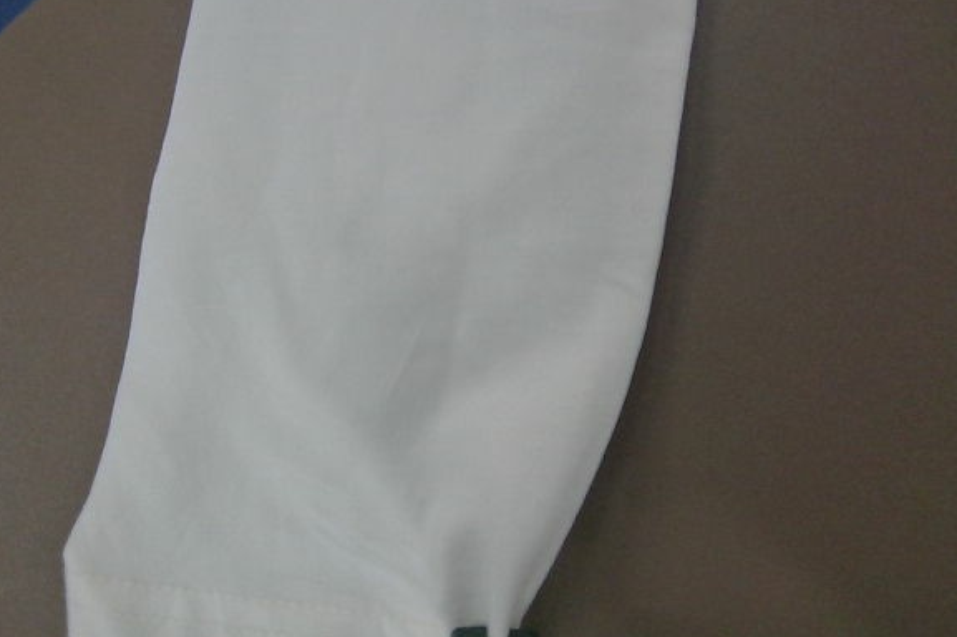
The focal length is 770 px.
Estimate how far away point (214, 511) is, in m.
0.174
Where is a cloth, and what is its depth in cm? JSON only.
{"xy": [400, 247], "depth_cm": 18.1}
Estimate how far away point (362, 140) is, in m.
0.189
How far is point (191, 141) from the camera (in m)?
0.197
